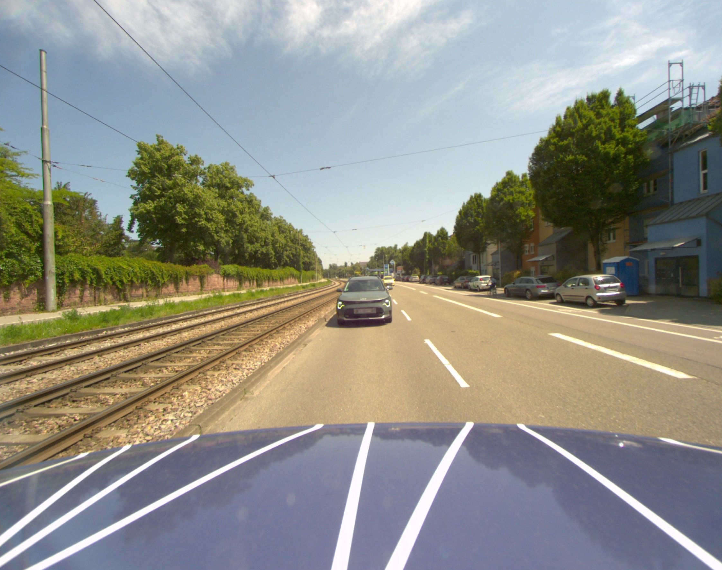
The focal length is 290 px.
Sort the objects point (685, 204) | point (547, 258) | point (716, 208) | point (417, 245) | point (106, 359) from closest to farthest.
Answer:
point (106, 359) < point (716, 208) < point (685, 204) < point (547, 258) < point (417, 245)

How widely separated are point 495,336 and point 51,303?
59.7 feet

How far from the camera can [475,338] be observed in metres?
7.32

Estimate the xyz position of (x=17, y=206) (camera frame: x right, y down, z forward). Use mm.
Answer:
(-14576, -3351, 12928)

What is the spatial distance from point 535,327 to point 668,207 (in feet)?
52.5

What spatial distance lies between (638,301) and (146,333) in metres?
21.5

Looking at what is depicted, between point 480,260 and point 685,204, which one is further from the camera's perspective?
point 480,260

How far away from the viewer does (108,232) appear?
2805cm

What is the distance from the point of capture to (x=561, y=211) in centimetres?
1914

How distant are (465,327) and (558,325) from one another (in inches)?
111

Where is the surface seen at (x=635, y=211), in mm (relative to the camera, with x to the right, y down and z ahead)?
(18837, -5020, 19106)

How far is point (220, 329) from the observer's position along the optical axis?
1048 centimetres

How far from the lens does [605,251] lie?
19.6 meters

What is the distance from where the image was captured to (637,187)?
1672 cm

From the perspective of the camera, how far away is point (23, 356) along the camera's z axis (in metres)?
7.24

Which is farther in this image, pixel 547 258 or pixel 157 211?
pixel 157 211

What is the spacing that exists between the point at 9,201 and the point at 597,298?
25914 millimetres

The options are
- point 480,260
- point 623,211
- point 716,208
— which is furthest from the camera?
point 480,260

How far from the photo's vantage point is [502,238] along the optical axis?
1158 inches

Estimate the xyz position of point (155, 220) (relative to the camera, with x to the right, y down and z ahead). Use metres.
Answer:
(-19.98, -6.37, 29.20)

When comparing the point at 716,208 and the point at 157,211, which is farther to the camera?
the point at 157,211

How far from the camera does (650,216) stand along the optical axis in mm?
18149

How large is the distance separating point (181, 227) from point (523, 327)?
29445 millimetres
